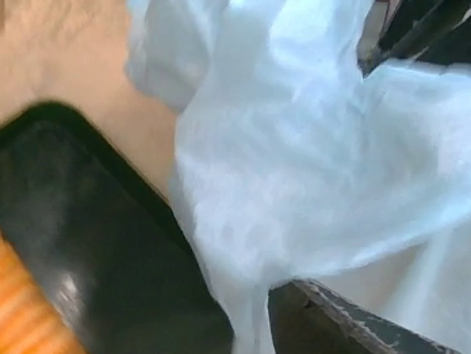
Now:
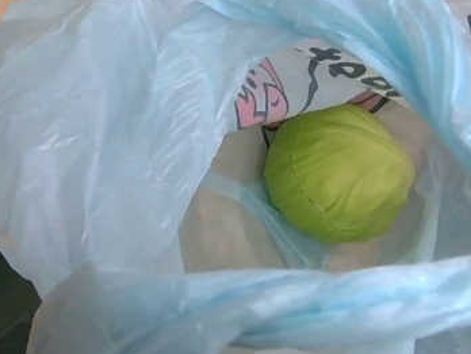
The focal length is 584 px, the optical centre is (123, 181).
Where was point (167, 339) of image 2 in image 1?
moved
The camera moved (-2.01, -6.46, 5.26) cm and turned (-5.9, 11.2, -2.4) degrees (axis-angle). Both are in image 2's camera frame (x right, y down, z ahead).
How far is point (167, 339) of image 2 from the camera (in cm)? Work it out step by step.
Same point in image 1: it moved, so can't triangulate
Depth: about 8.2 cm
